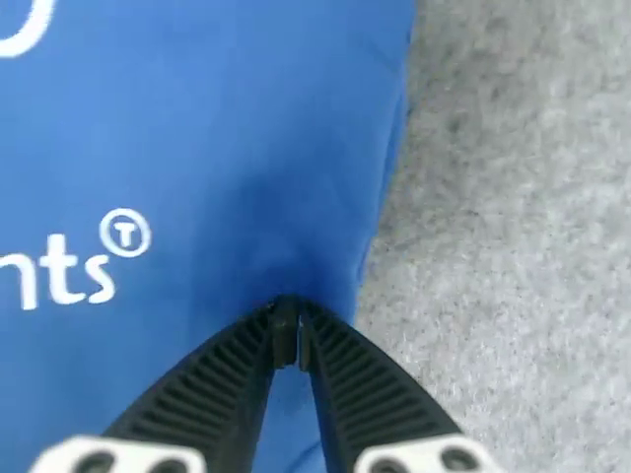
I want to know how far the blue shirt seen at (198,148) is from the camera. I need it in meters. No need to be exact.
Somewhere near 0.12 meters.
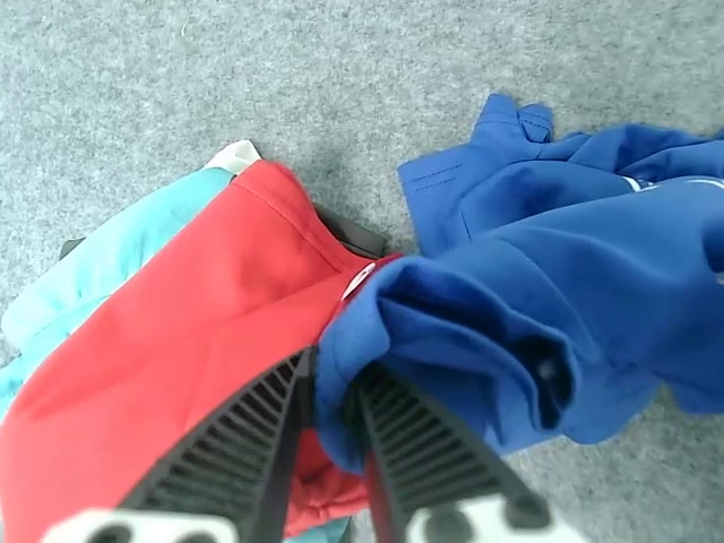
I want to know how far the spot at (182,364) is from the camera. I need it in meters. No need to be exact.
Somewhere near 0.19 meters.
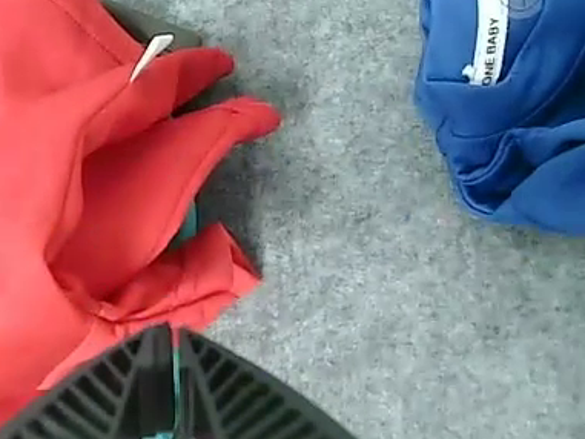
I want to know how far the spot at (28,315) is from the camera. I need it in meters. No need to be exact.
Somewhere near 0.16 meters.
